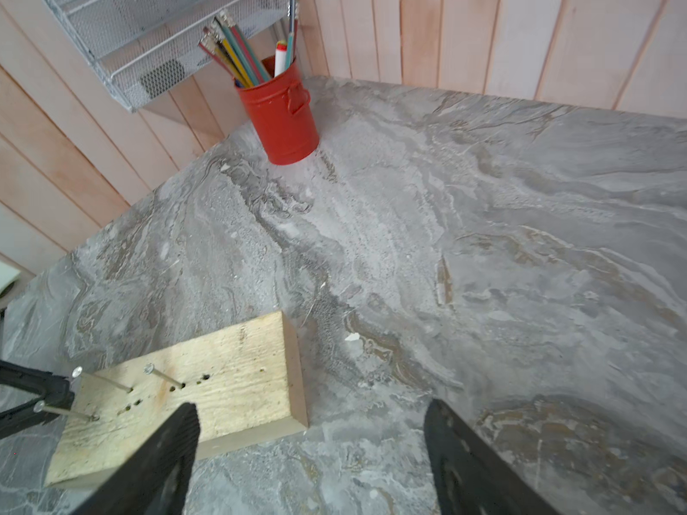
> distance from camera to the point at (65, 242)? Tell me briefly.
In this image, the depth of the point at (65, 242) is roughly 482mm.
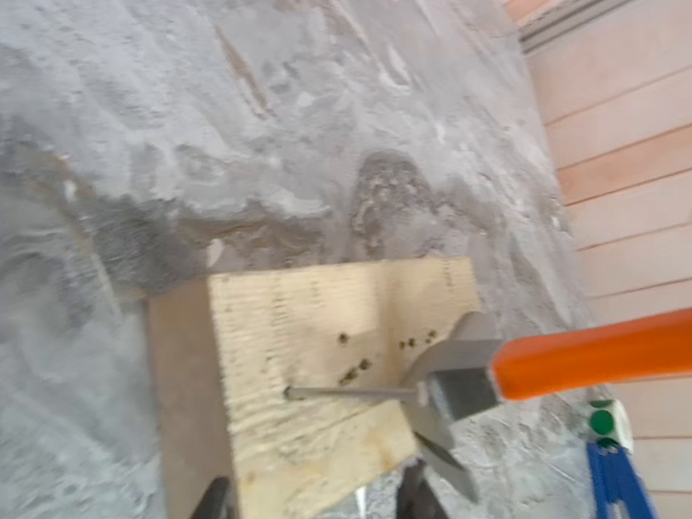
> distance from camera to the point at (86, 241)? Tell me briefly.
In this image, the depth of the point at (86, 241) is roughly 162mm.
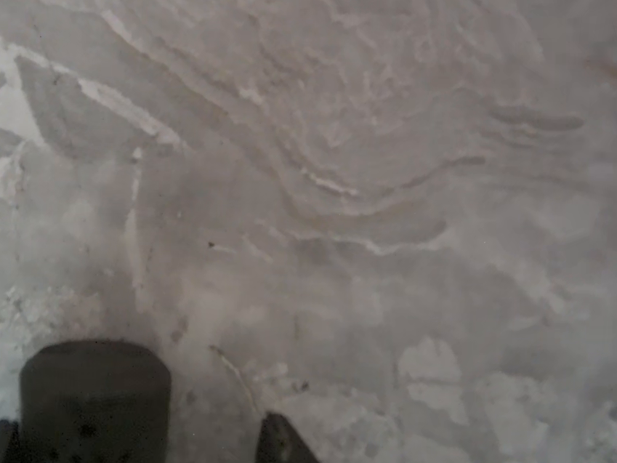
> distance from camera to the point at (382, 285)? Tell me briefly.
In this image, the depth of the point at (382, 285) is roughly 111mm.
